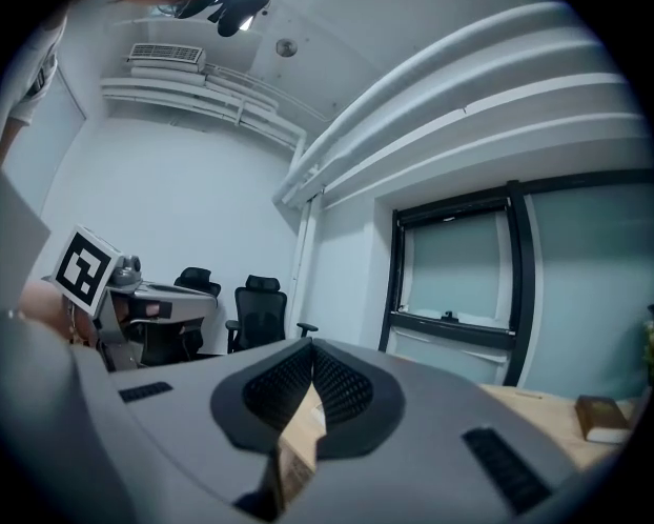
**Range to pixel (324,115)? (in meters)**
1.73

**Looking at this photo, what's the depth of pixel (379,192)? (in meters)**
1.17

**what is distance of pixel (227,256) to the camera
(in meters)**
1.51

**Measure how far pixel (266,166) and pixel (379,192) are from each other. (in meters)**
1.50

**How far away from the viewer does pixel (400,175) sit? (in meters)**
1.04

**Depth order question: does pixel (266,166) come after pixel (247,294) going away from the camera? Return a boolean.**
true

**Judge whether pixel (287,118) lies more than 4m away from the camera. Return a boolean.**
false

